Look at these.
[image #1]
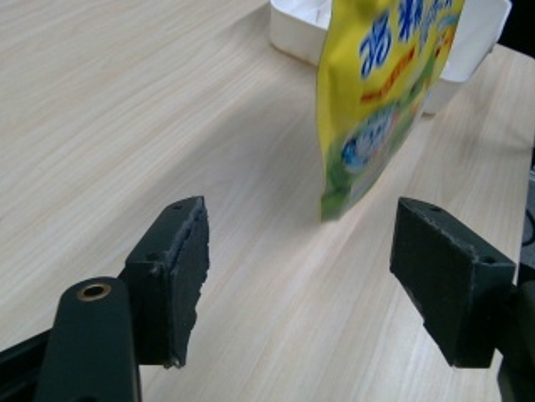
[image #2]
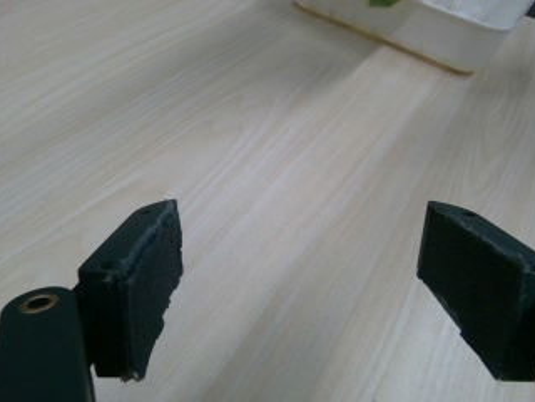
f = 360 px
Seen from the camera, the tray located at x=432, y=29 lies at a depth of 33 cm.
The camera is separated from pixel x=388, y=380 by 18 cm.
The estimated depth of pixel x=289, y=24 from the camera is 37 cm.
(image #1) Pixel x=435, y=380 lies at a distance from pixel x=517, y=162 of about 26 cm.
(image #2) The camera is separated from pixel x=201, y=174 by 24 cm.
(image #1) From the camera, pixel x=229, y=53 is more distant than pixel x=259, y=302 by 16 cm.
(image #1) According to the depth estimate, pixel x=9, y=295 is 22 cm from the camera.
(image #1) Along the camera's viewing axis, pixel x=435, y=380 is 23 cm out.
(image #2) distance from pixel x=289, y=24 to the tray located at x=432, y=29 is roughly 14 cm
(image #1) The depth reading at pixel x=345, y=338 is 24 cm.
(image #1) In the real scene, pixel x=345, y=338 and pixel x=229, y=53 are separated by 32 cm, point to point.
